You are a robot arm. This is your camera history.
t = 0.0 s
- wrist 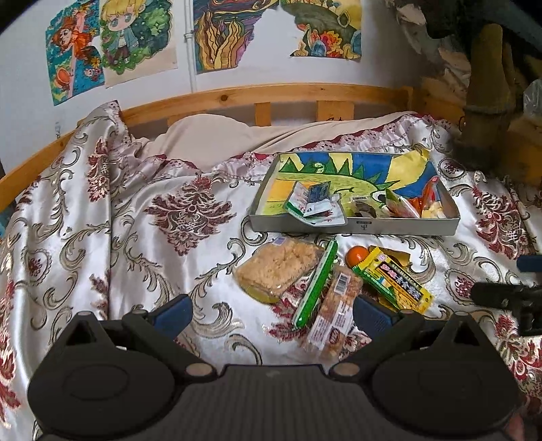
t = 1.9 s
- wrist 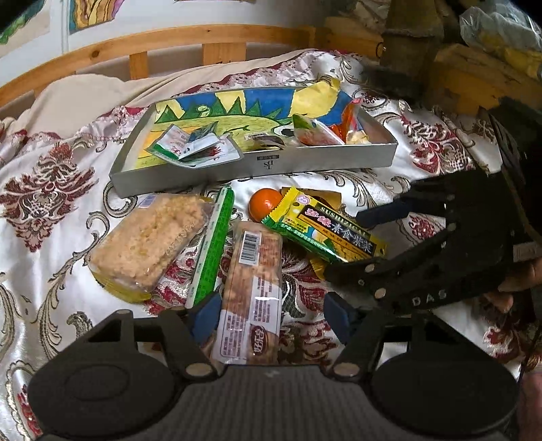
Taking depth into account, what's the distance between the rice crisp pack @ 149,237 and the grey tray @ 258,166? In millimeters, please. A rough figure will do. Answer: 139
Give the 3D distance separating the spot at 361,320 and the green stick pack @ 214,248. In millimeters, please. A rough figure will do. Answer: 133
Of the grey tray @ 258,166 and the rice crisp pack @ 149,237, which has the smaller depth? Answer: rice crisp pack
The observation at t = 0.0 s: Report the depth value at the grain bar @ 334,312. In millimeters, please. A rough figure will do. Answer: 262
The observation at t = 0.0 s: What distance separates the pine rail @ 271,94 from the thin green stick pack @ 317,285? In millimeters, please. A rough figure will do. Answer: 571
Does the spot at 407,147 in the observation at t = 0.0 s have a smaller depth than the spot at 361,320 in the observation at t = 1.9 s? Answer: no
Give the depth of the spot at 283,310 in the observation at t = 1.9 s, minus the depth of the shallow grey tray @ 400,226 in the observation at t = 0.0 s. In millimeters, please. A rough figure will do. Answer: -172
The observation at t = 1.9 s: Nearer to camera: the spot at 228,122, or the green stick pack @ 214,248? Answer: green stick pack @ 214,248
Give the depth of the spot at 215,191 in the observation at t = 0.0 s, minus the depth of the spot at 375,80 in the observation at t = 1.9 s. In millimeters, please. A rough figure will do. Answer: 137
